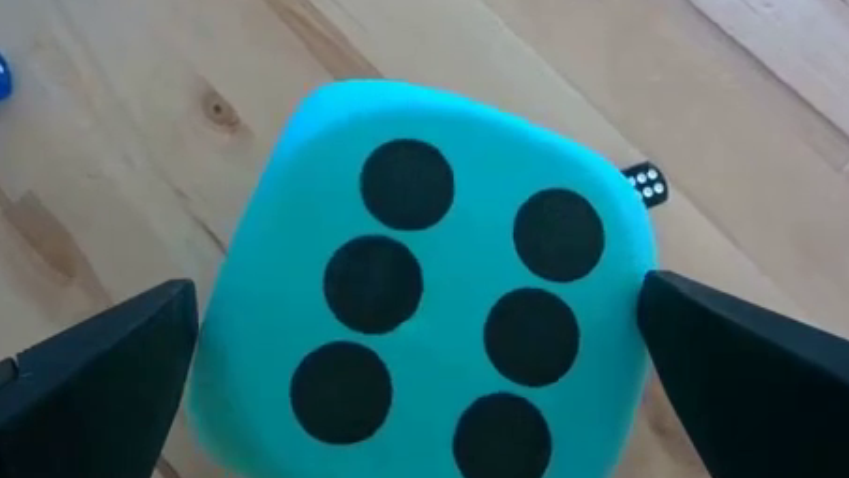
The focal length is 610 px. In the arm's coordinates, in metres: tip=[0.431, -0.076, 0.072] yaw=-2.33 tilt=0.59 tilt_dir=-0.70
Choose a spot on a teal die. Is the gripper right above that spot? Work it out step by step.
Teal die: pixel (424, 340)
Going straight down, the gripper lands at: (434, 311)
Error right in the picture ≈ -0.002 m
Error up in the picture ≈ -0.006 m
Picture right, in the arm's axes = (cos(yaw), sin(yaw)) = (cos(-2.33), sin(-2.33)) = (-0.688, -0.725)
Picture up, in the arm's axes = (-sin(yaw), cos(yaw)) = (0.725, -0.688)
Move = error right · picture right + error up · picture up = -0.002 · (-0.688, -0.725) + (-0.006) · (0.725, -0.688) = (-0.003, 0.006) m
Goal = tip + move = (0.431, -0.076) + (-0.003, 0.006) = (0.428, -0.070) m
Length of the move = √((-0.003)² + 0.006²) = 0.007 m
Lined up (within 0.02 m)? 0.007 < 0.02, so yes
